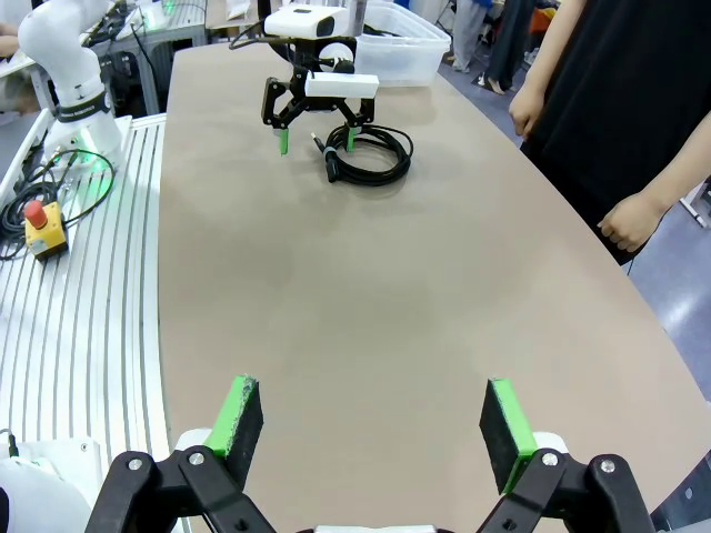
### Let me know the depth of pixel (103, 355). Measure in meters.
It's roughly 0.492 meters from the lens.

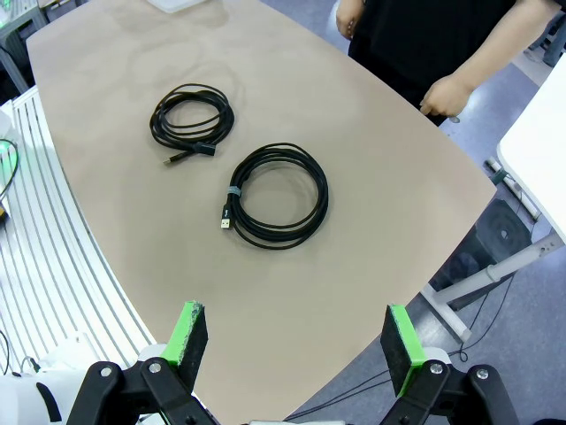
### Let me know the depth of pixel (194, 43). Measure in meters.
It's roughly 0.612 meters from the lens.

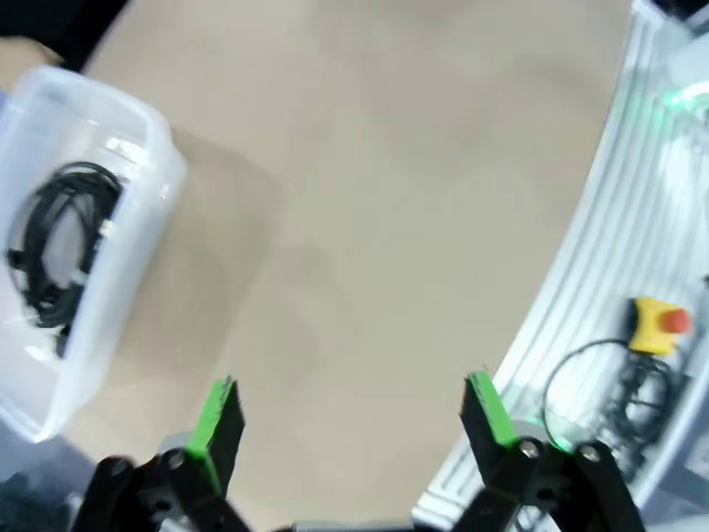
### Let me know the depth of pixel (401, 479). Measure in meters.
It's roughly 0.387 meters from the lens.

